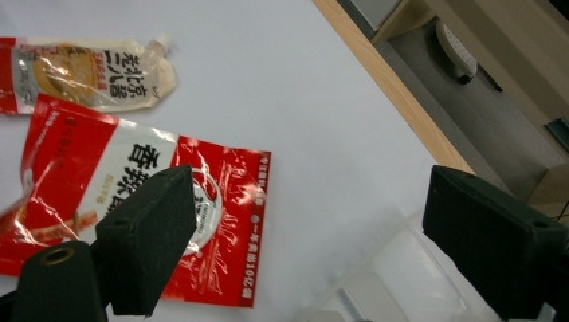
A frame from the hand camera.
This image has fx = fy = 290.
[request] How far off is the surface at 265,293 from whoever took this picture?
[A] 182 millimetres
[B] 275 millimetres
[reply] B
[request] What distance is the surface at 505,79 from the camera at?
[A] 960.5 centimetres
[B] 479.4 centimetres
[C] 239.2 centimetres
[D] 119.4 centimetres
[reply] D
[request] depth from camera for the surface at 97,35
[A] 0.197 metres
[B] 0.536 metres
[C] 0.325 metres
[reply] C
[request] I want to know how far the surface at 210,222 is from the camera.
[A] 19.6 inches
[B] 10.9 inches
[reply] B
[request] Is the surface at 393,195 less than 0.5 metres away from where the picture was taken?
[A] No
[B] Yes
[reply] B
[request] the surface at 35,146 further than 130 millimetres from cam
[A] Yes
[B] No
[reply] A
